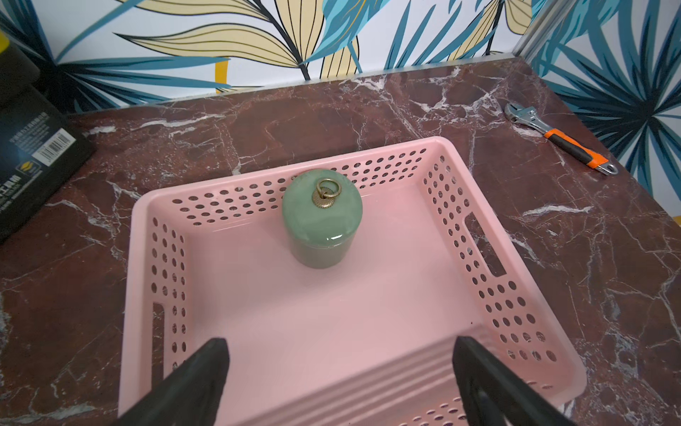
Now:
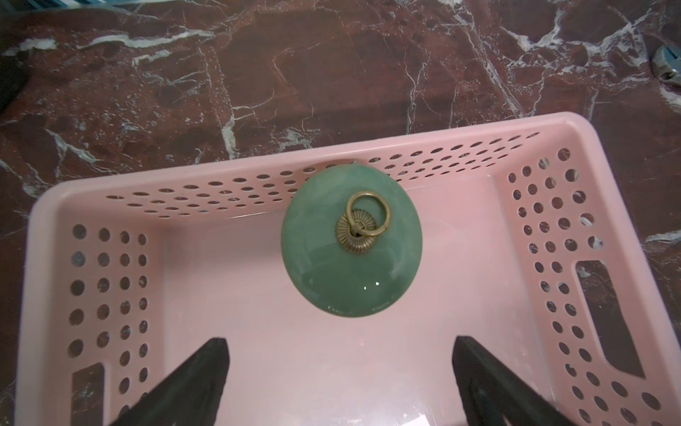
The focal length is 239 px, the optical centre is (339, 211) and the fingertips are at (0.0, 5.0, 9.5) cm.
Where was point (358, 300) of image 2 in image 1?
[327, 235]
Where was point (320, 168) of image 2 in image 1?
[301, 176]
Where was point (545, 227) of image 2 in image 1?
[446, 205]
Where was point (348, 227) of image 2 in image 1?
[318, 194]
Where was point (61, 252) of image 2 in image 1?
[148, 230]
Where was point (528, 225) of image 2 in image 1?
[439, 207]
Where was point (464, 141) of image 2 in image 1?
[383, 155]
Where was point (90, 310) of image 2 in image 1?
[159, 269]
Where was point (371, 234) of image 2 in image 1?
[331, 196]
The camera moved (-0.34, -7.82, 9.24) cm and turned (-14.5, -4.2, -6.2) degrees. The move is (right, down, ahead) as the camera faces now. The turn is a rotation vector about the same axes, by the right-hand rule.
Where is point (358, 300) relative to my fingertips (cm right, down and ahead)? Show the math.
Match in image 1: (327, 235)
Lens distortion: small
Without the rotation = (327, 235) rotated by (14.5, 4.2, 6.2) degrees = (345, 174)
Parallax in y = 174 - 300 = -126 px
Pixels from centre = 174 - 211 = -37 px
Depth = (focal length * move down - pixels from centre * move ahead) / parallax = (239 * (-7.82) - (-37) * 9.24) / (-126) = (-1868.98 - (-341.88)) / (-126) = -1527.1 / (-126) = 12.1 cm
Right of the camera ≈ 1.0 cm
Down from the camera ≈ 4.2 cm
From the fingertips = (right, down, depth) - fingertips = (1.0, 4.2, 12.1) - (0.0, 5.0, 9.5) = (1.0, -0.8, 2.6) cm
Is that point where the fingertips would close? no
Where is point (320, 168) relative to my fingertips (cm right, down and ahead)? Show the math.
Match in image 1: (301, 176)
Lens distortion: small
Without the rotation = (301, 176) rotated by (14.5, 4.2, 6.2) degrees = (324, 108)
Parallax in y = 108 - 168 = -60 px
Pixels from centre = 108 - 211 = -103 px
Depth = (focal length * move down - pixels from centre * move ahead) / parallax = (239 * (-7.82) - (-103) * 9.24) / (-60) = (-1868.98 - (-951.72)) / (-60) = -917.26 / (-60) = 15.3 cm
Right of the camera ≈ -1.2 cm
Down from the camera ≈ -2.6 cm
From the fingertips = (right, down, depth) - fingertips = (-1.2, -2.6, 15.3) - (0.0, 5.0, 9.5) = (-1.2, -7.6, 5.8) cm
Is that point where the fingertips would close? no
